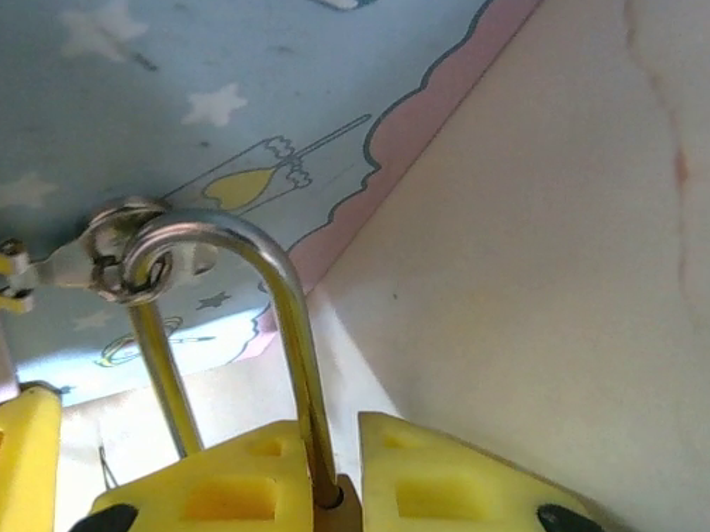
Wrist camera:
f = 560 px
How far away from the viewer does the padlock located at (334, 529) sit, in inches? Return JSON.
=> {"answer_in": 3.2}
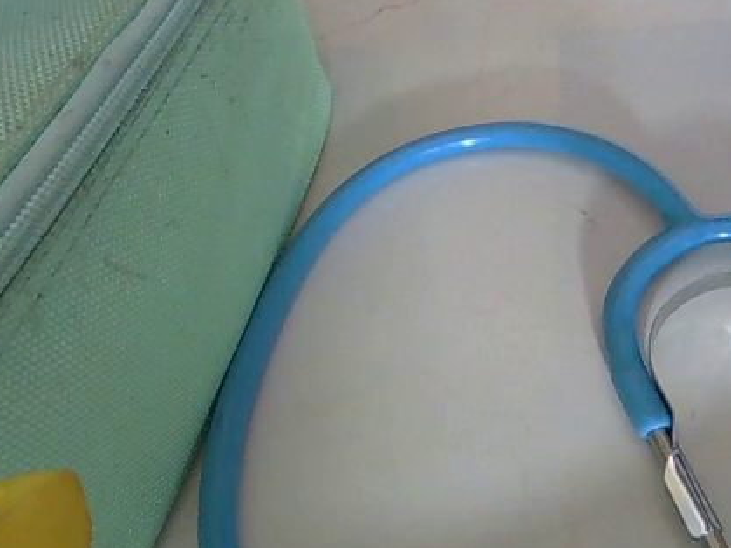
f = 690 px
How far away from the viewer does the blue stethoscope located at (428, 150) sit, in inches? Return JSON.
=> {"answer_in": 9.0}
